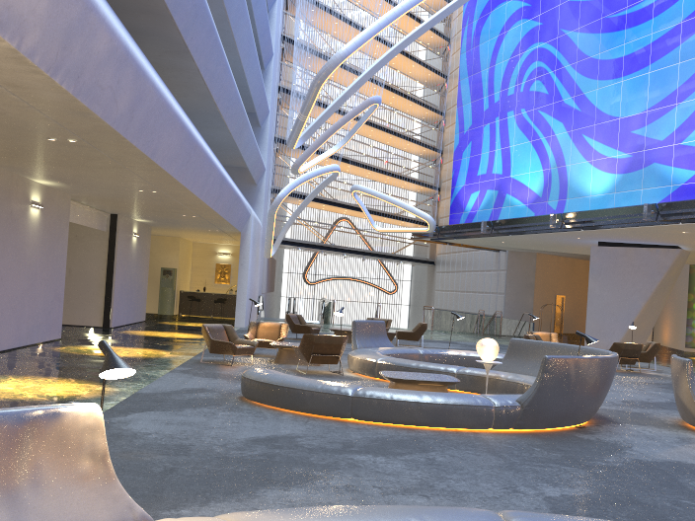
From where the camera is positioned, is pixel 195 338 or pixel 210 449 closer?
pixel 210 449

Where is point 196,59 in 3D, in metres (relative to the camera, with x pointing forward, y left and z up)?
(17.62, 3.03, 4.04)

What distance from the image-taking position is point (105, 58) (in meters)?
9.36

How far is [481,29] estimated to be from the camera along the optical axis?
40.2m

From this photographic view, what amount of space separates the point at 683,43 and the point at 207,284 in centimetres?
2458

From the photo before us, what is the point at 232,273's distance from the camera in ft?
141

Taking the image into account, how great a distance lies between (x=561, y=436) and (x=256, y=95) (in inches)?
979

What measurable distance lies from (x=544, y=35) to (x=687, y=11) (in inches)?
326

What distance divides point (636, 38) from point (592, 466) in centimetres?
2381

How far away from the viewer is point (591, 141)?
103 ft

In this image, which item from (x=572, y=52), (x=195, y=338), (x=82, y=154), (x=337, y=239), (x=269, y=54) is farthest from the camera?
(x=337, y=239)

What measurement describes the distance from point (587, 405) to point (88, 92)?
7.33 meters

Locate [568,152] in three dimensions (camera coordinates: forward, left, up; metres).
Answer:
(32.85, -8.21, 4.02)

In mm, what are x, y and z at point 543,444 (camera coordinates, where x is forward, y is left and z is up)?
(10119, -2264, -2130)

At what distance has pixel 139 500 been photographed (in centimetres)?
631

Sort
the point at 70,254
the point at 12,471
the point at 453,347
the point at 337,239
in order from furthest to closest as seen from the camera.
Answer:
the point at 337,239 → the point at 453,347 → the point at 70,254 → the point at 12,471

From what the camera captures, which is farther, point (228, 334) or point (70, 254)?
point (70, 254)

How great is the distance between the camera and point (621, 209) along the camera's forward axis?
27.0m

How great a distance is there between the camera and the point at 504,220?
3359cm

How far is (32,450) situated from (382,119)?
5071 centimetres

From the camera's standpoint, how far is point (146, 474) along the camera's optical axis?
7.18 metres

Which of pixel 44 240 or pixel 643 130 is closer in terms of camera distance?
pixel 44 240

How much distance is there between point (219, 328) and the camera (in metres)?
17.6
